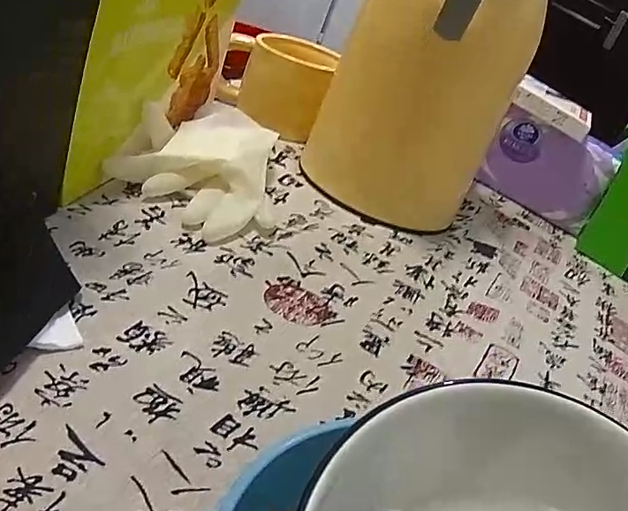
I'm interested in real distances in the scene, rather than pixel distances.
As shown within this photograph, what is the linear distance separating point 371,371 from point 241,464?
0.367ft

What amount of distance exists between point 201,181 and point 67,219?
103mm

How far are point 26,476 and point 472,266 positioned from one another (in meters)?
0.389

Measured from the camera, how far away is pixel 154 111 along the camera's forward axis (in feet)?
1.467

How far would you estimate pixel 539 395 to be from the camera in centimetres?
16.3

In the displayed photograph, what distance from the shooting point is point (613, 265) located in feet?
2.129

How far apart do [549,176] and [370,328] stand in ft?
1.230

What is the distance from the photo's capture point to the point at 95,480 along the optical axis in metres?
0.246

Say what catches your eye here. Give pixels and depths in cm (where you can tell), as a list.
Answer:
- blue bowl (258, 498)
- white bowl (528, 500): 16.4 cm

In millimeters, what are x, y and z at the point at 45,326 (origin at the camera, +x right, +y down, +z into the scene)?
(-127, 30, 295)

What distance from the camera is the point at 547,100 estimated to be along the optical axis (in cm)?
63.9

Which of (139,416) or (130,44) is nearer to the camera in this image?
(139,416)

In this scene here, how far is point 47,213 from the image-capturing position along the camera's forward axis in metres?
0.385

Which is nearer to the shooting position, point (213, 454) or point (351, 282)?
point (213, 454)

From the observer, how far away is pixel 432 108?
1.588 feet

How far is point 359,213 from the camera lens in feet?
1.751

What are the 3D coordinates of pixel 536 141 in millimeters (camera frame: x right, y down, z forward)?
(232, -126, 668)

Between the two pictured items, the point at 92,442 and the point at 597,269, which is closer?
the point at 92,442
